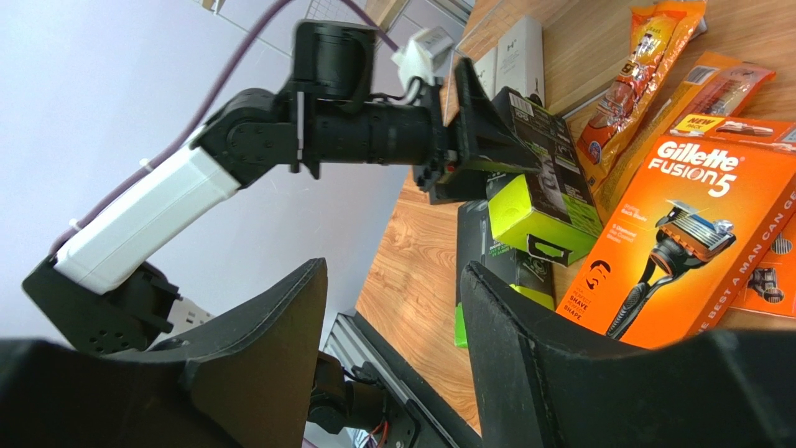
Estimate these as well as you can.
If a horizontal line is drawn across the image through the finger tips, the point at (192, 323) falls below it.
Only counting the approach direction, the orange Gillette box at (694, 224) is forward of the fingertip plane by 3.7 inches.
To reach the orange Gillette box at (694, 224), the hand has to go right.
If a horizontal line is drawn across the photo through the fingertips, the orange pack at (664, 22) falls above it.
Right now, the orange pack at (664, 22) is 15.4 inches from the gripper tips.
